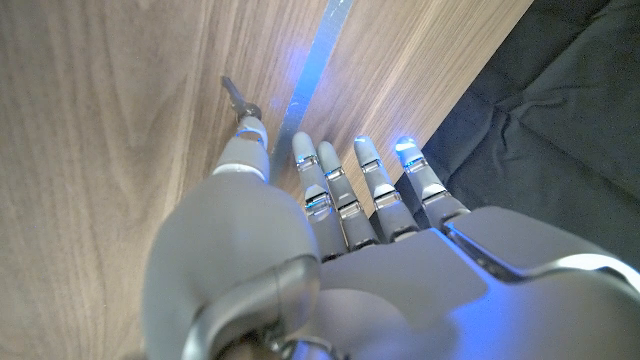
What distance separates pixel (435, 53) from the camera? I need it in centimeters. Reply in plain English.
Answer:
Somewhere near 23.5 centimetres.
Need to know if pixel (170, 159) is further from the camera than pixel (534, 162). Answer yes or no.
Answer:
no
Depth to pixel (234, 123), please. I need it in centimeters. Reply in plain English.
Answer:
About 16.3 centimetres.
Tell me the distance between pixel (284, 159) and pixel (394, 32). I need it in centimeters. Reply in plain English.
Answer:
13.9 centimetres
